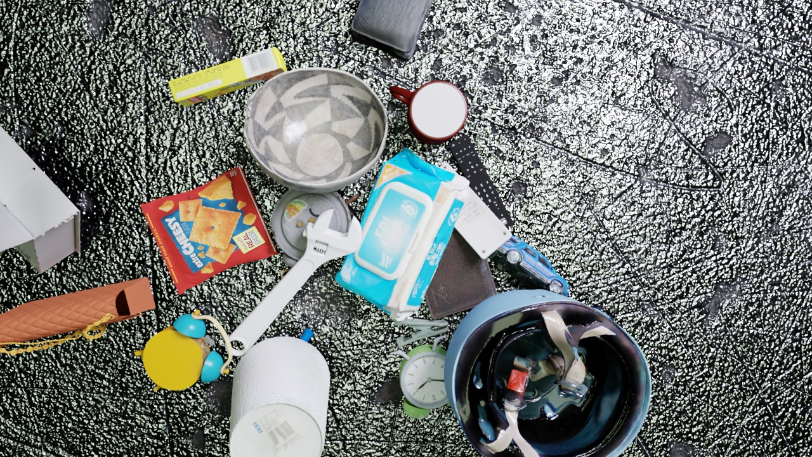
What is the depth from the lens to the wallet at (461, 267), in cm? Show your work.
Edges: (455, 227), (480, 302)
True span across the view ≈ 11.0 cm
Apparent span = sqrt((480 - 455)^2 + (302 - 227)^2) = 79 px
Focal length ≈ 580 px
Depth = focal length * true span / apparent span = 580 * 11.0 / 79 = 80.8 cm
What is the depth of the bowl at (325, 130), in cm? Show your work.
Edges: (243, 130), (387, 130)
True span across the view ≈ 18.4 cm
Apparent span = 387 - 243 = 144 px
Depth = focal length * true span / apparent span = 580 * 18.4 / 144 = 74.1 cm
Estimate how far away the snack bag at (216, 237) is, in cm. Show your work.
Edges: (159, 250), (258, 208)
True span across the view ≈ 14.5 cm
Apparent span = sqrt((258 - 159)^2 + (250 - 208)^2) = 108 px
Depth = focal length * true span / apparent span = 580 * 14.5 / 108 = 77.9 cm
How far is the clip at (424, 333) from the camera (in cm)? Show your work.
Edges: (396, 339), (448, 323)
True span across the view ≈ 7.6 cm
Apparent span = sqrt((448 - 396)^2 + (339 - 323)^2) = 54 px
Depth = focal length * true span / apparent span = 580 * 7.6 / 54 = 81.6 cm
